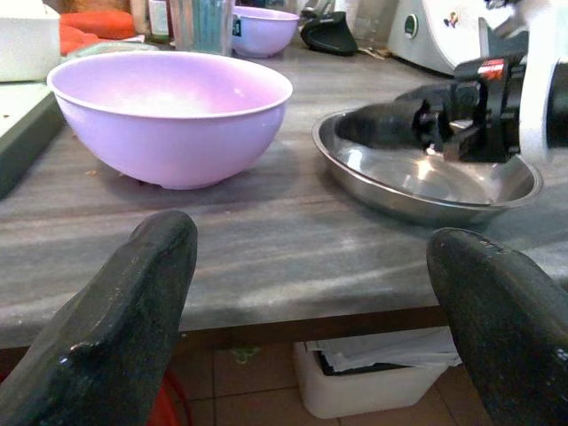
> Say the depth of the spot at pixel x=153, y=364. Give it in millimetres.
Roughly 70 millimetres.
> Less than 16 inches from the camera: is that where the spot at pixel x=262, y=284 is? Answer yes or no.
yes
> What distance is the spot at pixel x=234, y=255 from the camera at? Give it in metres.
0.190 metres, roughly.
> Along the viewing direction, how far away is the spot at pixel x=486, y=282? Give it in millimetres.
Roughly 75 millimetres from the viewpoint.
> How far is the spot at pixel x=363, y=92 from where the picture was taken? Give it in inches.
Estimated at 18.9 inches.
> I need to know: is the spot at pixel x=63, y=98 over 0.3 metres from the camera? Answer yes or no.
no
